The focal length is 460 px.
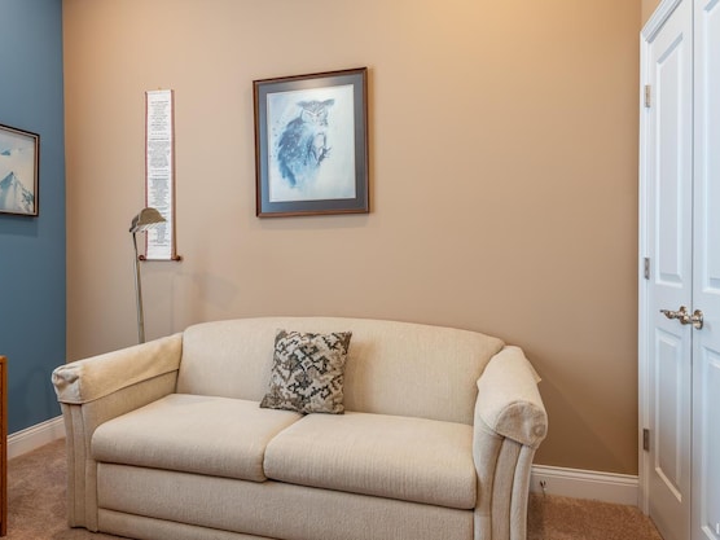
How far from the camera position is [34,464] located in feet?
8.28

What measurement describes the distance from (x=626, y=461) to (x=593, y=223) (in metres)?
1.15

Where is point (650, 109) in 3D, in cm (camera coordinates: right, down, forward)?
(128, -71, 206)

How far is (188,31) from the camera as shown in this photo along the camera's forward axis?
109 inches

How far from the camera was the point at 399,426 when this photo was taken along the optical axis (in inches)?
75.9

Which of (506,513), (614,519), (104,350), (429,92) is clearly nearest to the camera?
(506,513)

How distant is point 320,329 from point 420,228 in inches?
29.7

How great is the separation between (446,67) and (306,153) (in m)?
0.87

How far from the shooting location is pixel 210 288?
9.10 ft

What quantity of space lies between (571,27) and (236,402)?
2.45 m

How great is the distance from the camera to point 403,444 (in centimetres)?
171

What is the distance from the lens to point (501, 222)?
7.67 feet

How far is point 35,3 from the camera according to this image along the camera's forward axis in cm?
278

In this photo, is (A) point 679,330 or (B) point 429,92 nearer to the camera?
(A) point 679,330

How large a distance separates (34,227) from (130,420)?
1.61 metres

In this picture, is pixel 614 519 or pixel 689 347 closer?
pixel 689 347

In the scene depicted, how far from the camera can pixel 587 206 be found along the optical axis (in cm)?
224

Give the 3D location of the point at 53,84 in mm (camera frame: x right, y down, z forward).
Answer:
(-1998, -1207, 2905)

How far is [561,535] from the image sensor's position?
193 centimetres

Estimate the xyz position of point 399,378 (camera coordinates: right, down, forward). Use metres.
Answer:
(0.19, 0.52, 2.19)

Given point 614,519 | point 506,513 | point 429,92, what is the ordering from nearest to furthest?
point 506,513 < point 614,519 < point 429,92

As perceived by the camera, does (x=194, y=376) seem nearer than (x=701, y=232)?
No

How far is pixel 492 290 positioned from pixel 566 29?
132 centimetres
